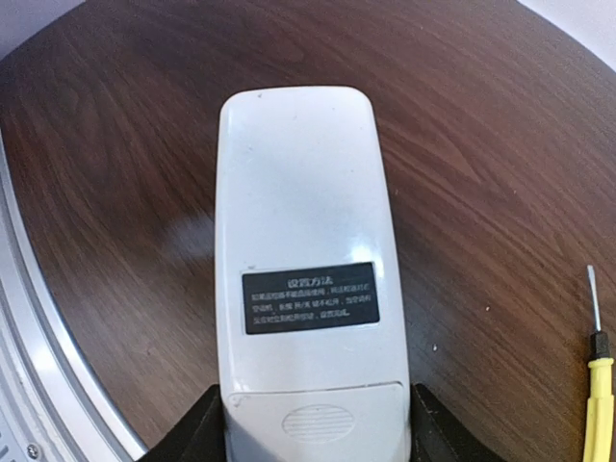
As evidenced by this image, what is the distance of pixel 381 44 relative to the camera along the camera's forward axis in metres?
0.276

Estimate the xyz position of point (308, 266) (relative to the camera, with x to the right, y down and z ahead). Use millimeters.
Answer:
(-1, 10, 86)

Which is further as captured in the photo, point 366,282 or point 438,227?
point 438,227

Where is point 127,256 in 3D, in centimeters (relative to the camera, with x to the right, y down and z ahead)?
(-11.5, 1.7, 18.1)

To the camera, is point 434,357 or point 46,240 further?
point 46,240

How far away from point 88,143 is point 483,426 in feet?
1.128

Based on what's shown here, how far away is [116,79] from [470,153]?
0.321m

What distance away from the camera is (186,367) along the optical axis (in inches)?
6.13

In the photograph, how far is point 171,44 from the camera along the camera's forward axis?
0.275 meters

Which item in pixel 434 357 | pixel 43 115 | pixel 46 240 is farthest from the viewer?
pixel 43 115

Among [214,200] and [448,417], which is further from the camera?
[214,200]

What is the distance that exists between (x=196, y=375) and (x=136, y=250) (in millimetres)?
85

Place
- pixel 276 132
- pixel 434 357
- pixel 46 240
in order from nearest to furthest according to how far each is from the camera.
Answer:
pixel 276 132 → pixel 434 357 → pixel 46 240

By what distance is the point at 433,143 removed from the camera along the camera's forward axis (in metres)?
0.223

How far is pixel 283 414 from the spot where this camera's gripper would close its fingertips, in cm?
2.2

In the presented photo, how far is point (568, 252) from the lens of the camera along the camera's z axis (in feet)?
0.618

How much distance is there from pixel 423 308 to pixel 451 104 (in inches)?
6.80

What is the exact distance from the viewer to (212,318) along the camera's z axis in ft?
0.551

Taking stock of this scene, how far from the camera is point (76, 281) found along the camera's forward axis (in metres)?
0.172

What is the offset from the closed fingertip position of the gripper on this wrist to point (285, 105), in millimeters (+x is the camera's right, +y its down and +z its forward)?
(-11, -95, 10)

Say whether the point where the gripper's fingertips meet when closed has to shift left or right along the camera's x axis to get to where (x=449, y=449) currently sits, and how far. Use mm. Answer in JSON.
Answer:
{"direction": "right", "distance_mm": 29}

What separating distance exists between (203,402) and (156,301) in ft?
0.361

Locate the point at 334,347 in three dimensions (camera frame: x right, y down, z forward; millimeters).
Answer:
(6, 30, 79)

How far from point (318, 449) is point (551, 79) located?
41.4cm

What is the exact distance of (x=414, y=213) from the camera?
0.198 m

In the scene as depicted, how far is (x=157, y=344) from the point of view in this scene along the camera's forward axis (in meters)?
0.160

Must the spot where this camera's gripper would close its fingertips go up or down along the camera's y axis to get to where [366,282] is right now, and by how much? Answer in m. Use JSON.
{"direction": "up", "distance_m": 0.040}
